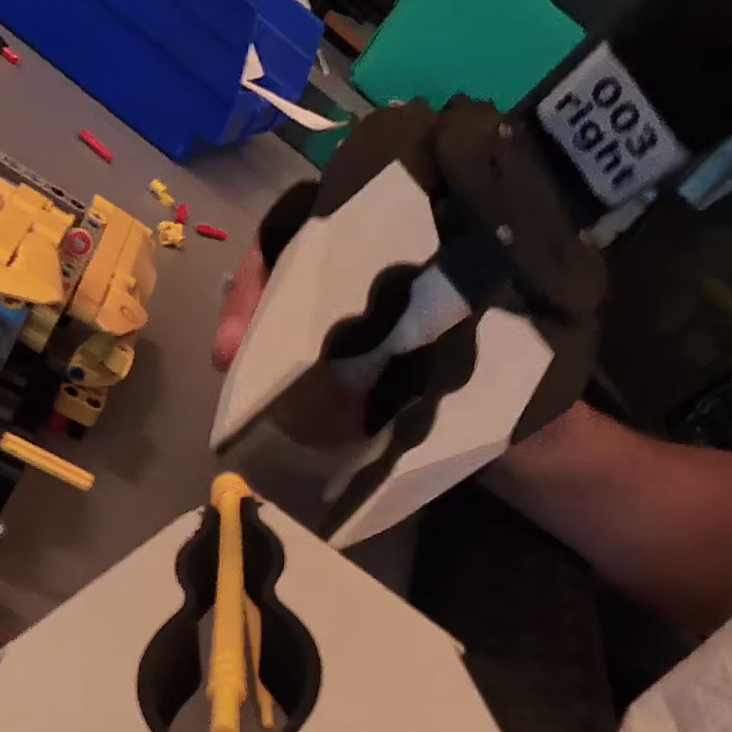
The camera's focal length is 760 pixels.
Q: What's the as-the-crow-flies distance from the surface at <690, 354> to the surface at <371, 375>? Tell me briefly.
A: approx 112.3 cm
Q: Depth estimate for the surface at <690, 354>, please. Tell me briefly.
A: Estimated at 127.5 cm.
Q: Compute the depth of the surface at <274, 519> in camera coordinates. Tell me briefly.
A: About 12.3 cm.
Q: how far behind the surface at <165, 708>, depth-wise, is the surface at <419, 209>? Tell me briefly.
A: 14.1 cm.
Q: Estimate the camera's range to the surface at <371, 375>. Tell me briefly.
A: 25.4 cm, roughly.
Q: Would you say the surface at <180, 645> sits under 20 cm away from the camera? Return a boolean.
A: true
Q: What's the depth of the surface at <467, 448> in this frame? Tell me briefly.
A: That's 19.6 cm.
